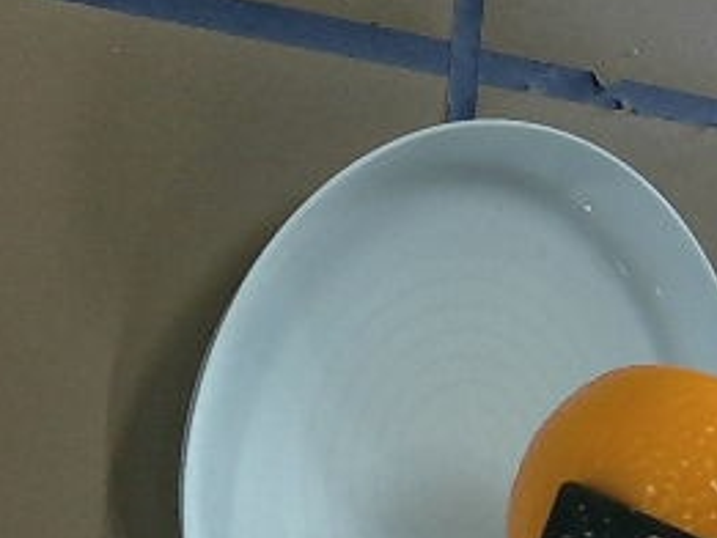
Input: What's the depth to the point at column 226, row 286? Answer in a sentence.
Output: From the lens, the point at column 226, row 286 is about 31.4 centimetres away.
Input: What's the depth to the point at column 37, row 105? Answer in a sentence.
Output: From the lens, the point at column 37, row 105 is about 28.8 centimetres away.
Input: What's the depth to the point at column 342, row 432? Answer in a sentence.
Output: From the lens, the point at column 342, row 432 is about 32.9 centimetres away.
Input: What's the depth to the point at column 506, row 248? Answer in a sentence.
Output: From the lens, the point at column 506, row 248 is about 35.5 centimetres away.
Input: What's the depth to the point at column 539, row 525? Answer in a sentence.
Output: From the lens, the point at column 539, row 525 is about 29.7 centimetres away.
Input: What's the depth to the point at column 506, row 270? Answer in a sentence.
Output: From the lens, the point at column 506, row 270 is about 35.6 centimetres away.
